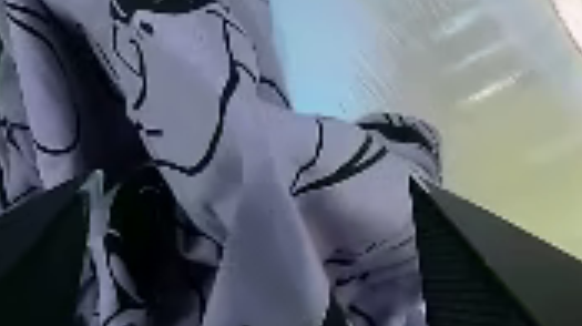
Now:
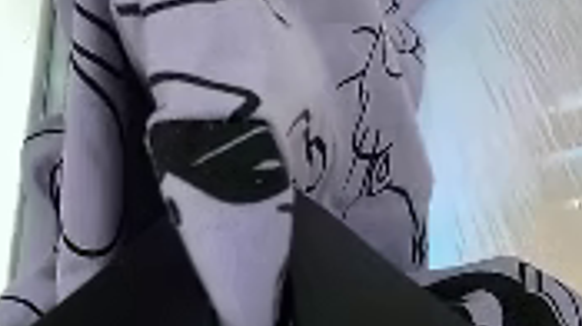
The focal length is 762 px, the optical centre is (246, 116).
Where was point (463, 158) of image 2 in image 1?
[318, 67]
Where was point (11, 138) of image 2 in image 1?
out of view
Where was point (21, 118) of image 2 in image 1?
out of view
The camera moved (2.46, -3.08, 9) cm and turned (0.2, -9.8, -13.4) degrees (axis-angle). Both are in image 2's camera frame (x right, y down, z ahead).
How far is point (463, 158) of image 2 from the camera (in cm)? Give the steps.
Same point in image 1: (318, 67)
Lens distortion: small
Corrected for the turn = (318, 67) rotated by (-0.2, 9.8, 13.4) degrees = (461, 102)
Disparity in y = 102 - 158 = -56 px
Pixels from centre = 102 - 116 = -14 px
Depth = (focal length * move down - pixels from centre * move ahead) / disparity = (762 * (-3.08) - (-14) * 9) / (-56) = (-2346.96 - (-126)) / (-56) = -2220.96 / (-56) = 39.7 cm
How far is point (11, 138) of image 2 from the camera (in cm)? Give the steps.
Same point in image 1: out of view, so can't triangulate
Depth by eye ≈ 52.0 cm
